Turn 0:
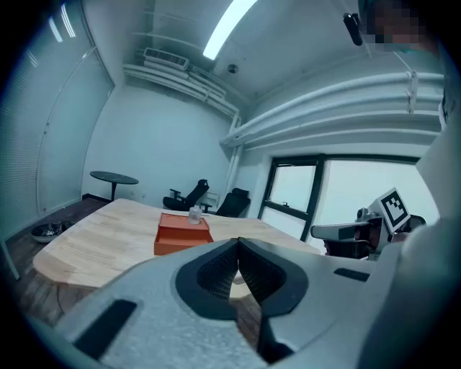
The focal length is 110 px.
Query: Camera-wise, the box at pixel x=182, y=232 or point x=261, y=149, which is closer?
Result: The box at pixel x=182, y=232.
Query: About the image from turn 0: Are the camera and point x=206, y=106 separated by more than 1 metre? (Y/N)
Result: Y.
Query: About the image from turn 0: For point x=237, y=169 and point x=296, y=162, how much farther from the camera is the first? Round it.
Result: 0.9 metres.
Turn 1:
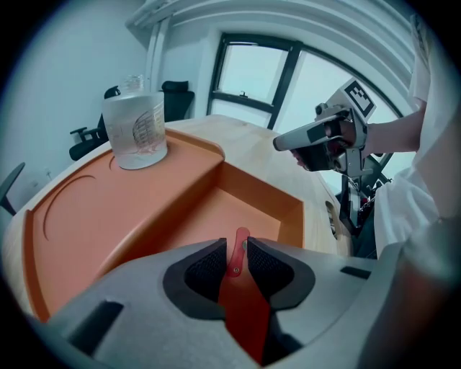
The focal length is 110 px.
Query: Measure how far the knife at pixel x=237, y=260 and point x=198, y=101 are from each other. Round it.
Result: 1.6 metres.
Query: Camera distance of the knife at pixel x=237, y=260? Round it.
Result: 0.1 metres.
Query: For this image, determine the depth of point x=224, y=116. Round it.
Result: 0.8 metres.
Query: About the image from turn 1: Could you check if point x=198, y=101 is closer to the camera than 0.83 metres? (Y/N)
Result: N.
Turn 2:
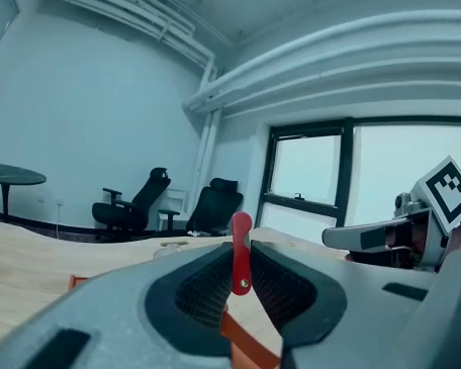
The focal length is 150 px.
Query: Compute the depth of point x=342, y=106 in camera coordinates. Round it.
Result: 1.0 metres.
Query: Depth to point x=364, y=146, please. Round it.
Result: 1.1 metres.
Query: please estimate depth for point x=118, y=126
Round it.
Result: 1.5 metres.
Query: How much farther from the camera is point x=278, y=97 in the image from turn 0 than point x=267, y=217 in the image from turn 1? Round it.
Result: 1.6 metres.
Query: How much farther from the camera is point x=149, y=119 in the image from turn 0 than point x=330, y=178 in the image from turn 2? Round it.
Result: 0.4 metres.
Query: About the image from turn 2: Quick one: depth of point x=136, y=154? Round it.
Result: 1.7 metres.
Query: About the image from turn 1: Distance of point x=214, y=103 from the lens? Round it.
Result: 1.3 metres.
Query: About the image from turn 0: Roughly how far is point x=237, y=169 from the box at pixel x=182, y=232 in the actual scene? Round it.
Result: 2.2 metres.
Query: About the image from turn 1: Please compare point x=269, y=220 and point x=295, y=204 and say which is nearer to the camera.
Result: Point x=295, y=204.
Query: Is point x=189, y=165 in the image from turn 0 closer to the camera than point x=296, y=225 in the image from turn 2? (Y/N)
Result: N.
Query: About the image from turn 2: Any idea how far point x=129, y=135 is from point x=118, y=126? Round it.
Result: 0.2 metres.
